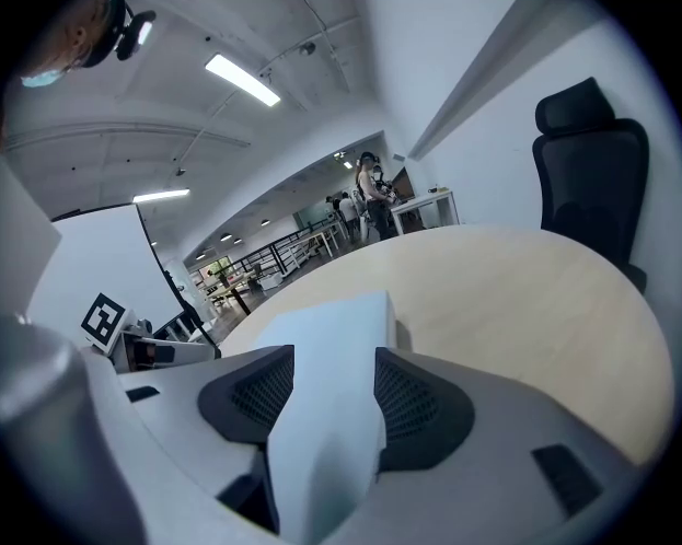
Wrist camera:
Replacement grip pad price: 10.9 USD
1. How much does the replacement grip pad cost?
10.9 USD
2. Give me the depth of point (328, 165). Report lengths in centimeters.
450.9 centimetres.
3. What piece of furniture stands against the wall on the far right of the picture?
A black office chair
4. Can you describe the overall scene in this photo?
A gripper holds a pale, box-like object by a rounded, light wood-toned table in a large white-walled room. Long bright lights hang from the ceiling, and a few people stand in the background near other tables. Part of a person's head shows at the top left.
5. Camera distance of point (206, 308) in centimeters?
It's about 175.7 centimetres away.
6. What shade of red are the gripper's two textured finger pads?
They aren't red; they're black.
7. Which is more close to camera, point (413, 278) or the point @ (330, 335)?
The closer one is the point @ (330, 335).
